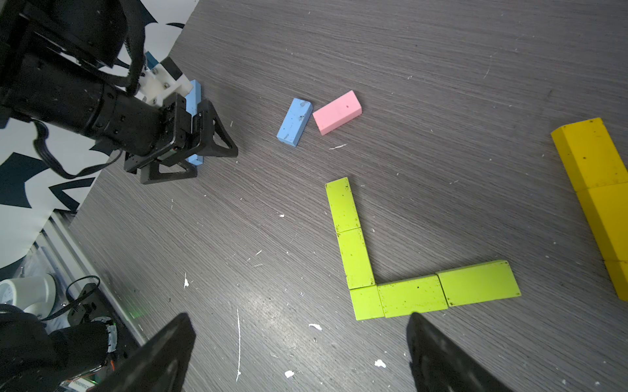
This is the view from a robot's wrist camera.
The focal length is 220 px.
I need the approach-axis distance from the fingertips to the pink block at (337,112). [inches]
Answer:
9.8 inches or so.
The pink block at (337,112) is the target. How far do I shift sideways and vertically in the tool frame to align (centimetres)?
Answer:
The gripper should go 4.1 centimetres right and 5.1 centimetres up.
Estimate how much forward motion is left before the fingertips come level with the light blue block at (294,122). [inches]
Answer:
10.4 inches along the approach axis.
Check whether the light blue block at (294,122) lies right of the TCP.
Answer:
no
